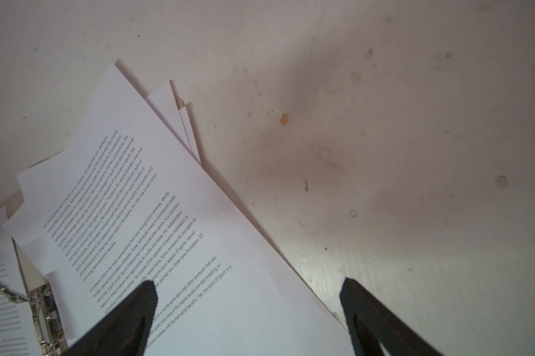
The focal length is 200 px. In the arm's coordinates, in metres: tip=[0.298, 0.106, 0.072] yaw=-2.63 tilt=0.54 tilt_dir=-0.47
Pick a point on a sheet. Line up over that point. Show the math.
Sheet: at (130, 217)
Spot straight below the gripper: (271, 246)
Error right in the picture ≈ -0.131 m
Error up in the picture ≈ 0.013 m
Picture right, in the arm's axes = (cos(yaw), sin(yaw)) = (cos(-2.63), sin(-2.63)) = (-0.872, -0.490)
Picture up, in the arm's axes = (-sin(yaw), cos(yaw)) = (0.490, -0.872)
Move = error right * picture right + error up * picture up = -0.131 * (-0.872, -0.490) + 0.013 * (0.490, -0.872) = (0.121, 0.053) m
Goal = tip + move = (0.298, 0.106) + (0.121, 0.053) = (0.419, 0.159) m
Length of the move = sqrt(0.121^2 + 0.053^2) = 0.132 m
Lined up to begin with (within 0.02 m)? 0.132 >= 0.02, so no
